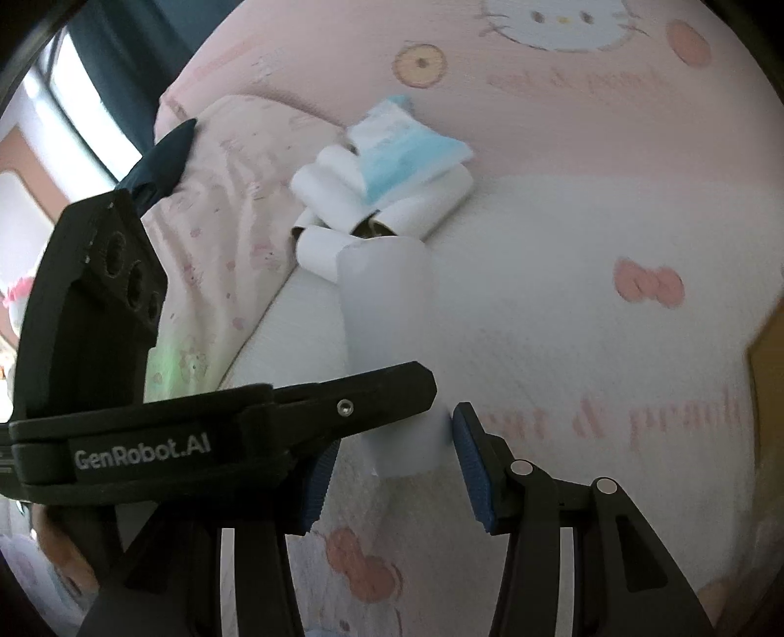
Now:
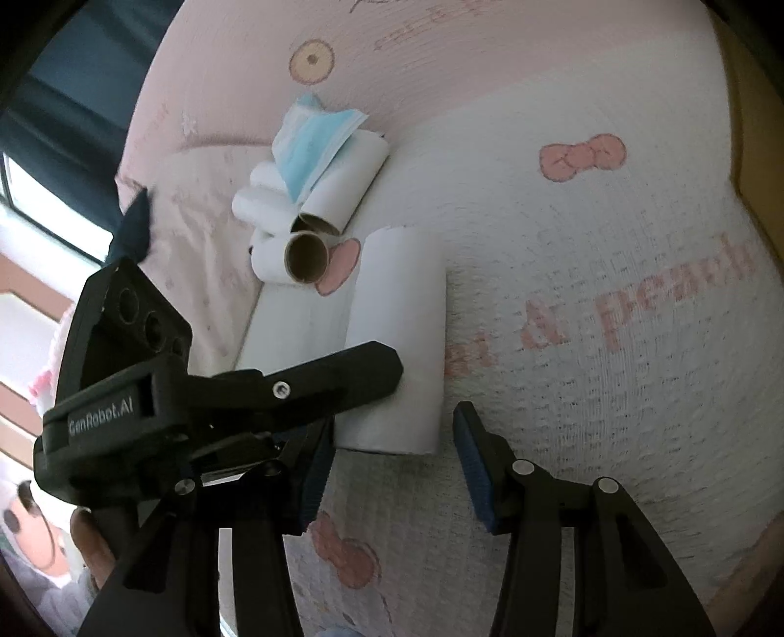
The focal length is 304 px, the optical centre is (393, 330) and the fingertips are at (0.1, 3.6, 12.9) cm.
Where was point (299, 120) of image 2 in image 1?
[397, 124]
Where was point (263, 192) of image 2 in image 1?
[331, 178]
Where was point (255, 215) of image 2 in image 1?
[315, 198]
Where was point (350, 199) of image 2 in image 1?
[423, 225]
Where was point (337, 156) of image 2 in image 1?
[430, 180]
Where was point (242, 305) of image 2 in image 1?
[270, 282]
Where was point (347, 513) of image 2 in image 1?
[375, 534]
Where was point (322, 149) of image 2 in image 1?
[417, 167]
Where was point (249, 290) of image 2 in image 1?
[280, 269]
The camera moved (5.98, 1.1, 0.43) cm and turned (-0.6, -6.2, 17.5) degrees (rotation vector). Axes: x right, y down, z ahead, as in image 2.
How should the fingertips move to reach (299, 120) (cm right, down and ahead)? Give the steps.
Match in image 1: (397, 124)
Lens distortion: too large to triangulate
Estimated depth ≈ 21.8 cm
Right of the camera ≈ -8.6 cm
Down from the camera ≈ -19.2 cm
From the fingertips = (right, down, depth) − fingertips = (-8.6, -19.2, 21.8) − (0.1, 3.6, 12.9) = (-8.7, -22.8, 8.9) cm
Between the fingers? no
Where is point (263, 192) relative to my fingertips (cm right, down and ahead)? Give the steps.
Match in image 1: (331, 178)
Lens distortion: too large to triangulate
Estimated depth ≈ 27.4 cm
Right of the camera ≈ -13.7 cm
Down from the camera ≈ -14.5 cm
From the fingertips = (right, down, depth) − fingertips = (-13.7, -14.5, 27.4) − (0.1, 3.6, 12.9) = (-13.8, -18.1, 14.5) cm
Between the fingers? no
